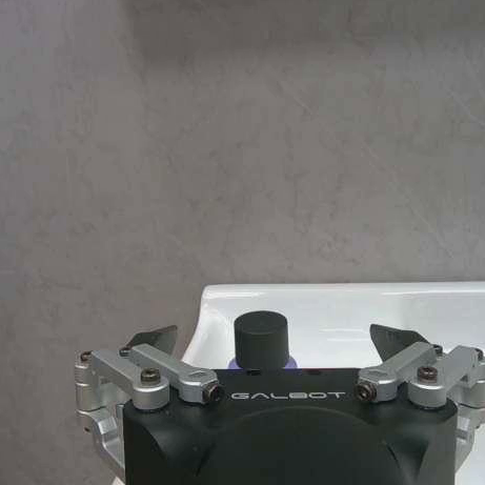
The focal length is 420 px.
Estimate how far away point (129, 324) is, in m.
0.506
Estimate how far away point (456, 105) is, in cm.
40.0
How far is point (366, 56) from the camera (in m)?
0.398
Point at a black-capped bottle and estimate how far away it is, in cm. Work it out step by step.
Position in the image: (262, 341)
Endpoints: (235, 341), (288, 340)
Span in pixels = √((288 - 235)² + (341 - 340)²) = 53 px
Physical span ≈ 3.2 cm
Distance = focal length × physical span / span in pixels = 420 × 3.2 / 53 = 25.4 cm
